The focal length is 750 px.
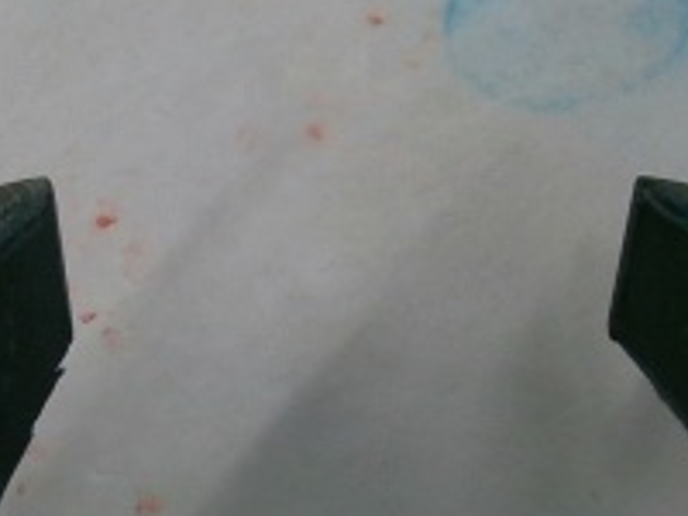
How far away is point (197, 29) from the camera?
0.169m

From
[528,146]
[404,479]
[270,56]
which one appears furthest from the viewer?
[270,56]

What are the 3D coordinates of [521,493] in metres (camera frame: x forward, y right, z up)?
(0.108, 0.025, -0.034)

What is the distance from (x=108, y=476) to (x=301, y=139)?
7.2 cm

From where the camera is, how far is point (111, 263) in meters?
0.144

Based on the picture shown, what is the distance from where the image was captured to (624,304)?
9.8 centimetres

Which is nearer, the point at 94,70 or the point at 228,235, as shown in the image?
the point at 228,235

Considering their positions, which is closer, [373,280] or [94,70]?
[373,280]

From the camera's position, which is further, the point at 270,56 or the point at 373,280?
the point at 270,56

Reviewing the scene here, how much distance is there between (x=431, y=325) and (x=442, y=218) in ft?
0.066

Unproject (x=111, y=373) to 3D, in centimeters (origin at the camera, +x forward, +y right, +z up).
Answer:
(13.3, -4.2, -2.1)

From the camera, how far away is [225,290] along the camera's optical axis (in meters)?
0.135

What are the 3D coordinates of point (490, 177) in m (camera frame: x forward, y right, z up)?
(0.134, 0.026, 0.014)

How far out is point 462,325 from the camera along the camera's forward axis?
12.2 centimetres

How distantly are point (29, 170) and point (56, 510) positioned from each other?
0.248ft

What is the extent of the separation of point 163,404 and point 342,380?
32 mm

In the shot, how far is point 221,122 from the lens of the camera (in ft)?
0.506

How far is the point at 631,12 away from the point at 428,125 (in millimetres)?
43

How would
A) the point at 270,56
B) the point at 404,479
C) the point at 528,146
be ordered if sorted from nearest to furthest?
the point at 404,479
the point at 528,146
the point at 270,56

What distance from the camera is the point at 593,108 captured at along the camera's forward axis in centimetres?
13.5

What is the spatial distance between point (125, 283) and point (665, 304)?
0.095 meters

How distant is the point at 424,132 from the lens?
0.141 meters

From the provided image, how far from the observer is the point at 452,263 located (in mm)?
128
